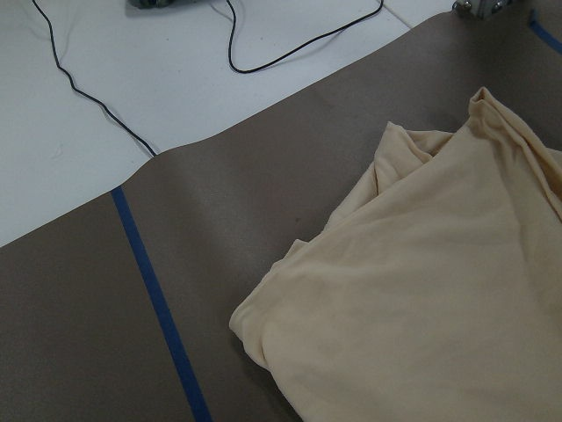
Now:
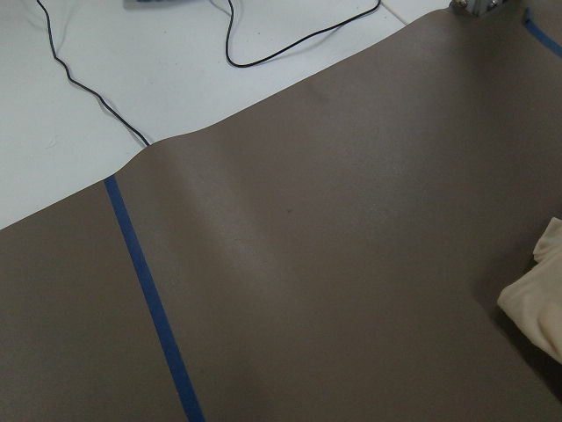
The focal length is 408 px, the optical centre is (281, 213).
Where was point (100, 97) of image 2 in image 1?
[104, 106]
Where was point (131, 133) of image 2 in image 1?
[136, 142]
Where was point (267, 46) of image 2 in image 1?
[270, 51]
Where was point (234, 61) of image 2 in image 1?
[237, 68]
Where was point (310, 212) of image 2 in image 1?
[318, 220]
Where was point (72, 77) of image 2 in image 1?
[76, 86]
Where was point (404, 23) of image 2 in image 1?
[408, 26]
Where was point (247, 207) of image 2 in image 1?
[255, 217]
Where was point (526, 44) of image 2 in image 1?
[532, 46]
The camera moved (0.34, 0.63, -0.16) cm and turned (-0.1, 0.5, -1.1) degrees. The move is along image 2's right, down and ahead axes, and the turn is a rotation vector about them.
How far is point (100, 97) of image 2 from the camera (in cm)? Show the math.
Match in image 1: (104, 106)
Lens distortion: small
Corrected for the turn = (104, 106) rotated by (0.1, -0.5, 1.1) degrees = (102, 101)
Parallax in y = 101 − 97 = 4 px, too small to triangulate
Estimated depth ≈ 56.9 cm
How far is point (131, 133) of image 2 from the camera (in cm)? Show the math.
Match in image 1: (136, 142)
Lens distortion: small
Corrected for the turn = (136, 142) rotated by (0.1, -0.5, 1.1) degrees = (133, 138)
Parallax in y = 138 − 133 = 5 px, too small to triangulate
Estimated depth ≈ 52.8 cm
